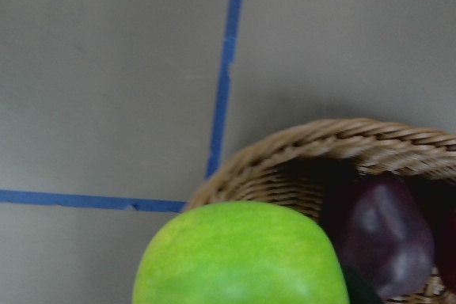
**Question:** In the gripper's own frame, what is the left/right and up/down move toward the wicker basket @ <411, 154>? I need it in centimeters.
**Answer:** 13.4 cm right and 4.1 cm up

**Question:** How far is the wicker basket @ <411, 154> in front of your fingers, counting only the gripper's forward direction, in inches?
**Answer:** 4.1 in

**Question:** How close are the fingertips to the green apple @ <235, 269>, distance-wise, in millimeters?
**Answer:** 30 mm

